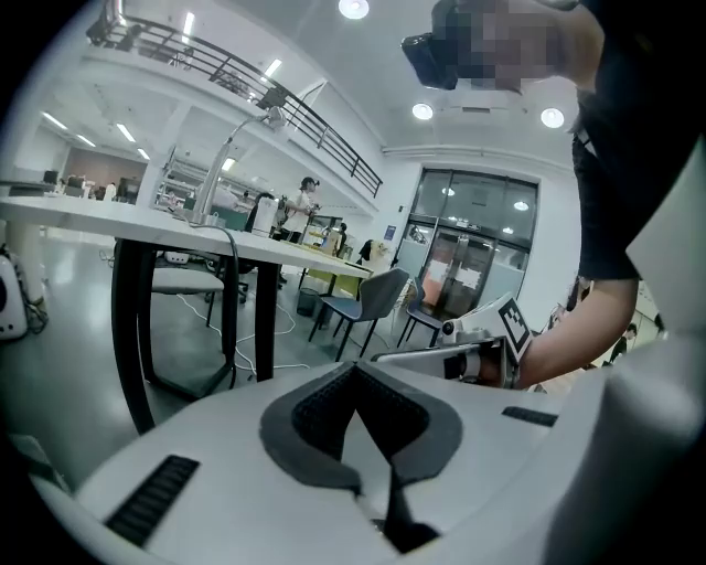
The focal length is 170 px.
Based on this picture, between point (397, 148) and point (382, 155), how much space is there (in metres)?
0.615

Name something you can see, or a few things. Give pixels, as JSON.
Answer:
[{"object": "table", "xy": [88, 212]}]

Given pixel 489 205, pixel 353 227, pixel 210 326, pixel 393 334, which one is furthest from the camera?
pixel 353 227

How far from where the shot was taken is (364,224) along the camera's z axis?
5336 millimetres

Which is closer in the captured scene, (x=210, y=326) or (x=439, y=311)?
(x=210, y=326)

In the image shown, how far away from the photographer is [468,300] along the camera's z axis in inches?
143.52

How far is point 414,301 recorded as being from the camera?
1781 mm

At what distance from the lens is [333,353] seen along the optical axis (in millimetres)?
1322

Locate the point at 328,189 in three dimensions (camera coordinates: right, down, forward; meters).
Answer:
(-0.649, -2.387, 4.017)

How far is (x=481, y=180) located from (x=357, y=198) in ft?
11.760

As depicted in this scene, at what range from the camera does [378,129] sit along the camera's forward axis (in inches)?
157.15

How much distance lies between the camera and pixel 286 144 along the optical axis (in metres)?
2.529

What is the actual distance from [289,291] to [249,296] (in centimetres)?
77.0

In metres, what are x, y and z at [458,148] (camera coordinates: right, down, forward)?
(2.818, -3.530, 3.299)

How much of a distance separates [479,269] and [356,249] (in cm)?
361.4

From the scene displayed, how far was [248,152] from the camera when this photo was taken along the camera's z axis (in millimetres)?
2753

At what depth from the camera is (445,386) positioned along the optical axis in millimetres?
65

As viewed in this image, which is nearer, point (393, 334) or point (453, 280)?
point (393, 334)
